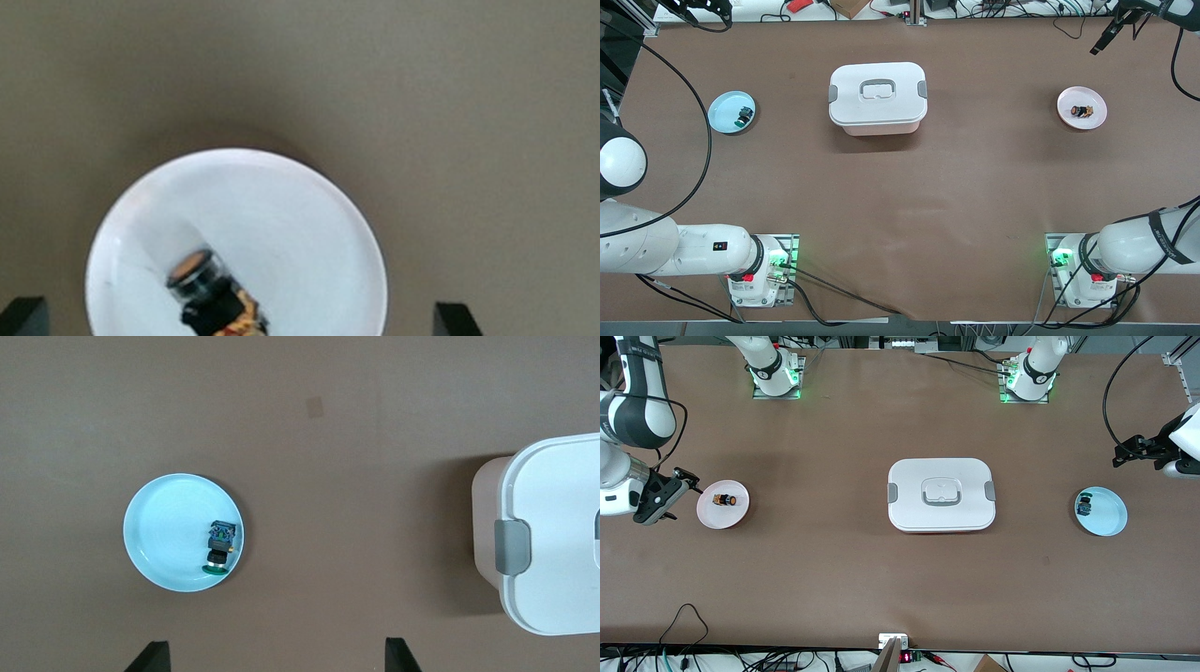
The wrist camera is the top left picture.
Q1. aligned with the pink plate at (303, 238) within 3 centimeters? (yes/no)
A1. No

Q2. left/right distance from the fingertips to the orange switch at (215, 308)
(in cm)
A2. left: 3.2

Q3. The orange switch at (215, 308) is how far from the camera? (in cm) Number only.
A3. 39.1

